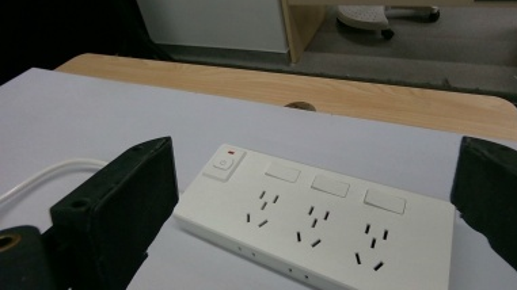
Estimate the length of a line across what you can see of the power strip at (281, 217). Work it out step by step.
True span: about 20.9 cm
Edge pixels: (185, 192), (450, 262)
Span in the image = sqrt((450 - 185)^2 + (262 - 192)^2) = 274 px
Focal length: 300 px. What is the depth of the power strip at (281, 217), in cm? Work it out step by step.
Distance = focal length * true span / span in the image = 300 * 20.9 / 274 = 22.9 cm
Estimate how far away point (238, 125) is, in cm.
35.5
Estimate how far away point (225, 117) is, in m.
0.37
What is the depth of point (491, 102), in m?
0.35
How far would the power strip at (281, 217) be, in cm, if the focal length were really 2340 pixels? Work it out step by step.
Distance = focal length * true span / span in the image = 2340 * 20.9 / 274 = 178.5 cm
